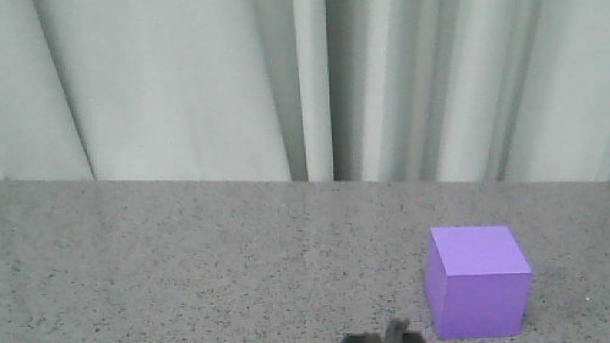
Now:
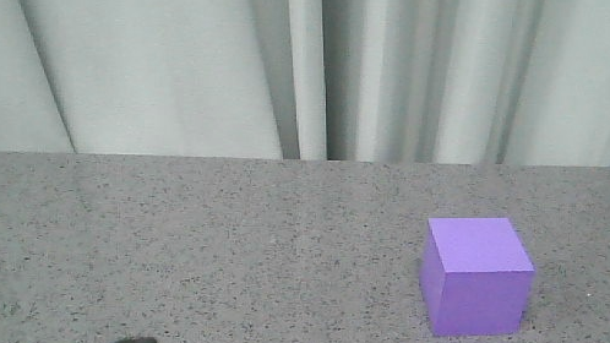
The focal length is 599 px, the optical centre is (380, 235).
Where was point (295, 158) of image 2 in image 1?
[303, 178]
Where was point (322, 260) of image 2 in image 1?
[331, 271]
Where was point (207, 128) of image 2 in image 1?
[220, 152]
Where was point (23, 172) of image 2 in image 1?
[47, 197]
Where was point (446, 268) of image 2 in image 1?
[448, 272]
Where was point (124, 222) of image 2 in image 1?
[142, 241]
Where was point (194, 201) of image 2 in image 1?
[208, 221]
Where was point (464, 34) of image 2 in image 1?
[461, 58]
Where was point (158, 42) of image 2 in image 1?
[174, 73]
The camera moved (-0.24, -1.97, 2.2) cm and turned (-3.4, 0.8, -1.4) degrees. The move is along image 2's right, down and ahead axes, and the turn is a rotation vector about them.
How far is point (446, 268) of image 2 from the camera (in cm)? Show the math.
Same point in image 1: (448, 272)
Lens distortion: small
With the camera's turn undone = (448, 272) rotated by (3.4, -0.8, 1.4) degrees = (439, 238)
Shift in y = 238 - 268 = -30 px
Pixels from centre = 238 - 235 = 3 px
Depth = (focal length * move down - pixels from centre * move ahead) / shift = (599 * (-1.97) - 3 * 2.2) / (-30) = (-1180.03 - 6.6) / (-30) = -1186.63 / (-30) = 39.6 cm
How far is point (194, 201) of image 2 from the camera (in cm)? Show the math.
Same point in image 1: (208, 221)
Lens distortion: small
With the camera's turn undone = (208, 221) rotated by (3.4, -0.8, 1.4) degrees = (199, 181)
Shift in y = 181 - 201 = -20 px
Pixels from centre = 181 - 235 = -54 px
Depth = (focal length * move down - pixels from centre * move ahead) / shift = (599 * (-1.97) - (-54) * 2.2) / (-20) = (-1180.03 - (-118.8)) / (-20) = -1061.23 / (-20) = 53.1 cm
